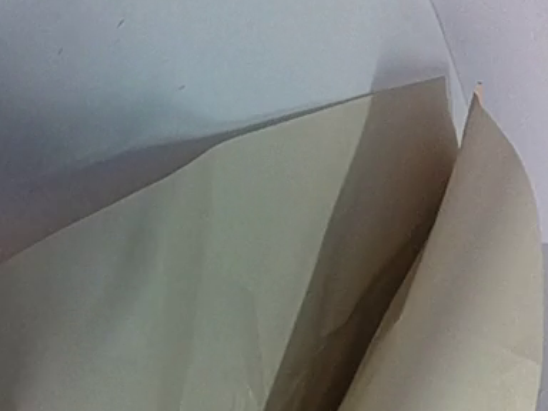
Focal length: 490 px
**Question:** pixel <498, 97> vs pixel <156, 94>, which is further away
A) pixel <498, 97> B) pixel <156, 94>
**Answer:** A

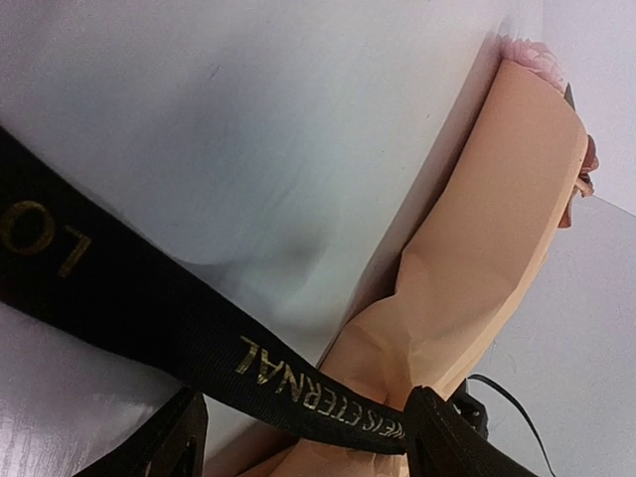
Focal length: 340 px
**Question:** pixel <535, 344> vs pixel <381, 101>, which is further away
A) pixel <535, 344> B) pixel <381, 101>
**Answer:** A

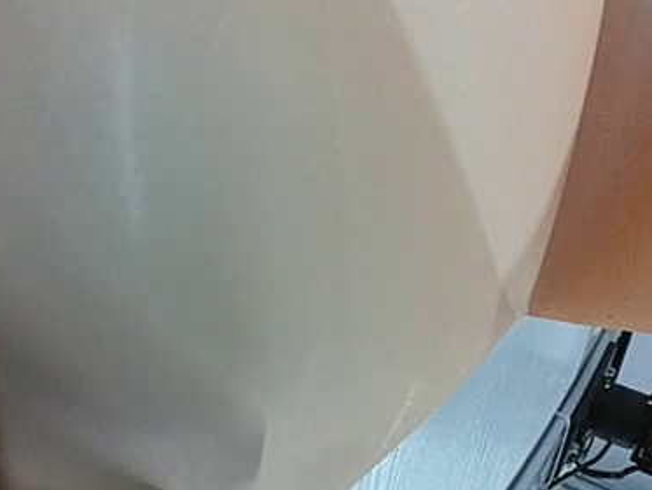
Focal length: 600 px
**Question:** pixel <284, 265> vs pixel <95, 338>, which is further away
A) pixel <95, 338> B) pixel <284, 265>
**Answer:** B

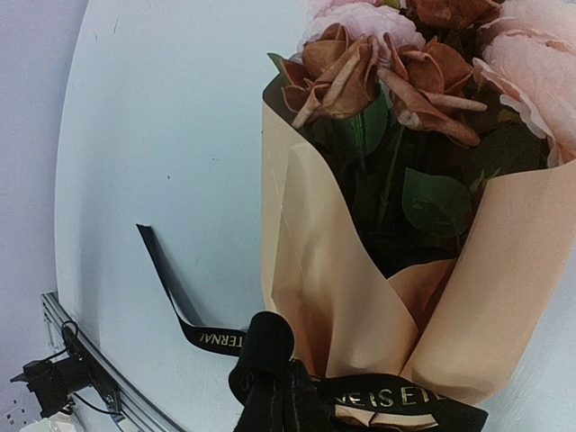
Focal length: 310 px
**Question:** pixel <360, 329> vs pixel <148, 333>, which is further away
A) pixel <360, 329> B) pixel <148, 333>
**Answer:** B

